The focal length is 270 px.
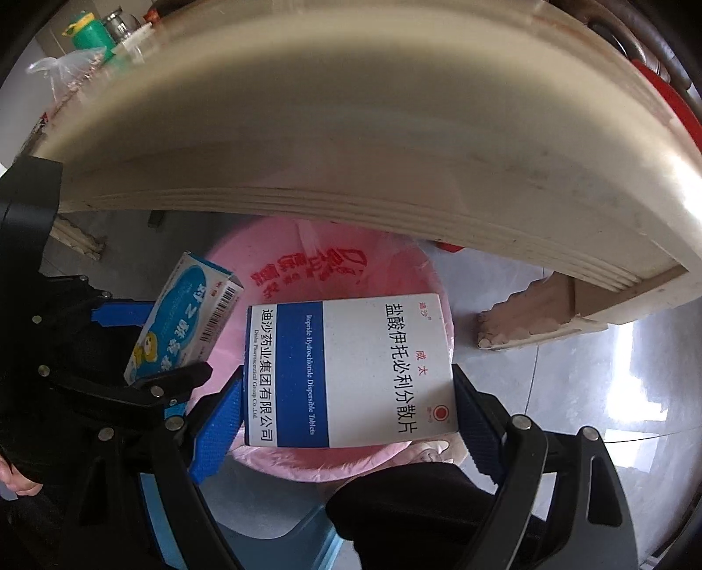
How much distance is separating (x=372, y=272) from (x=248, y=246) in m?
0.144

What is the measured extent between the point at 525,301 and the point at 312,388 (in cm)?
30.8

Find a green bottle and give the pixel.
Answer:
[88, 34]

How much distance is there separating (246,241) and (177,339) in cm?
15.0

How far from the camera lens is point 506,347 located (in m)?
0.400

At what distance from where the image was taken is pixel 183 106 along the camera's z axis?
2.40 inches

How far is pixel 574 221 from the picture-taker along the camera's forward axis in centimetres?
7.4

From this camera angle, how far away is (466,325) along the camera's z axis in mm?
469

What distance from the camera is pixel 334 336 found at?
0.107 meters

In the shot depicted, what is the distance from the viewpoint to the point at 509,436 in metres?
0.063

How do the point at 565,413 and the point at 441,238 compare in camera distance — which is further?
the point at 565,413

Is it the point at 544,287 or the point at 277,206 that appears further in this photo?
the point at 544,287

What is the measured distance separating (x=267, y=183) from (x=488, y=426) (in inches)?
5.53

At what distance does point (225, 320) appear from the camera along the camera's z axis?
0.159m

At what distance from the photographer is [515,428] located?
63 mm

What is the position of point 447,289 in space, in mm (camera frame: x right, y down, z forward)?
(191, -13, 489)

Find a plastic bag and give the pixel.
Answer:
[70,70]

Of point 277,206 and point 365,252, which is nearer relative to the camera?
point 277,206

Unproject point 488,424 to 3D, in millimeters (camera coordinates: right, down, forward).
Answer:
(45, 40, 70)
